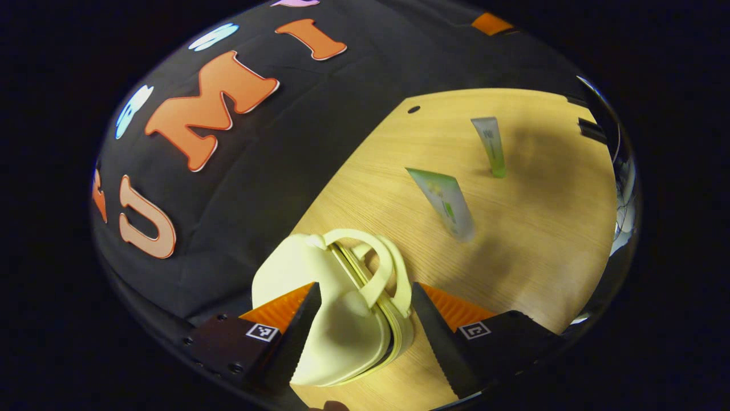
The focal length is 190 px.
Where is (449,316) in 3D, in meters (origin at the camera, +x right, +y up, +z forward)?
(0.052, -0.075, 0.085)

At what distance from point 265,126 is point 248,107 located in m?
0.099

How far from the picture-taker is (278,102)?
0.430m

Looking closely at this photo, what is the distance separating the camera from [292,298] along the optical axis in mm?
112

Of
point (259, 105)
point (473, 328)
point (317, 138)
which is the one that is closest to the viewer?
point (473, 328)

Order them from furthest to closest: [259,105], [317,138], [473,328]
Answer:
[317,138] → [259,105] → [473,328]

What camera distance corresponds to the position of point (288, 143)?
0.536 m

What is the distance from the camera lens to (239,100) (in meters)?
0.361

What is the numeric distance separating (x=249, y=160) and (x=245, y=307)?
70.2 centimetres

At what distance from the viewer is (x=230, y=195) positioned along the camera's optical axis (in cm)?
49.8

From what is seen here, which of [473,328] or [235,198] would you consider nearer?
[473,328]

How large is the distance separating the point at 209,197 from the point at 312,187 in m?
0.391

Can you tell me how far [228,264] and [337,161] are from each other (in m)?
0.634

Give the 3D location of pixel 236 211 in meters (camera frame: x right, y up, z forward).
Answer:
(-0.443, -0.011, 0.520)

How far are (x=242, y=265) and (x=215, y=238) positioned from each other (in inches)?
6.55

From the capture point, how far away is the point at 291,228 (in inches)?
25.70

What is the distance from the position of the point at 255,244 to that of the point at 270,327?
64.2 centimetres

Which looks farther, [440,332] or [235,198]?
[235,198]

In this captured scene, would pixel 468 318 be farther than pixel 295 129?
No

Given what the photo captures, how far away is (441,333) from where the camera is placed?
7.2 centimetres

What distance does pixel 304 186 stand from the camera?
0.625m

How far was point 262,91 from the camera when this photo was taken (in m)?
0.388

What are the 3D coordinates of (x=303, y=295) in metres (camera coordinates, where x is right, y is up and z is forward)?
(-0.047, -0.075, 0.119)
